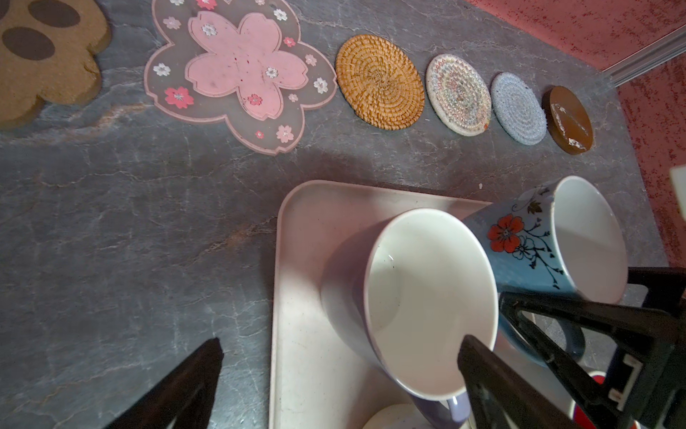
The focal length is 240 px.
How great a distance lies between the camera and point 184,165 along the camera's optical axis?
176 mm

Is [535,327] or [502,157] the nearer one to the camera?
[535,327]

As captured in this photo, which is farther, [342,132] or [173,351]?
[342,132]

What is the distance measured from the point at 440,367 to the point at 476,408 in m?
0.054

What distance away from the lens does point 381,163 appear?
9.54 inches

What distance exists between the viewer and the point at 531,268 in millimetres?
163

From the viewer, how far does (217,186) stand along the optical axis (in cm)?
18.1

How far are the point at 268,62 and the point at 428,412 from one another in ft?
0.908

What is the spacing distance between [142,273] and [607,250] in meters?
0.331

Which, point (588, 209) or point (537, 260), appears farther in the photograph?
point (588, 209)

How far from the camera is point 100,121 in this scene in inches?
6.40

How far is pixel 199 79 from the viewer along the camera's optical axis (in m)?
0.190

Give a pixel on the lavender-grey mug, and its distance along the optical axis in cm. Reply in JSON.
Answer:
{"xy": [427, 297], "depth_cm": 18.1}

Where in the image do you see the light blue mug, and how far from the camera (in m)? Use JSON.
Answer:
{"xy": [527, 245], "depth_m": 0.163}

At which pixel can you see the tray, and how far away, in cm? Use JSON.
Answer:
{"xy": [297, 260], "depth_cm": 18.7}

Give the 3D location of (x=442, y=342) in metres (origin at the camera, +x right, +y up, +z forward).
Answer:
(0.064, -0.076, 0.151)

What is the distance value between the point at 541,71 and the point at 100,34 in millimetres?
569

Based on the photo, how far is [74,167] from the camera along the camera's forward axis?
0.499 ft

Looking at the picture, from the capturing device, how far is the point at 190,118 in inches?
7.10

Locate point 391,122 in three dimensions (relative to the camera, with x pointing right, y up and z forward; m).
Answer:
(0.053, 0.087, 0.251)
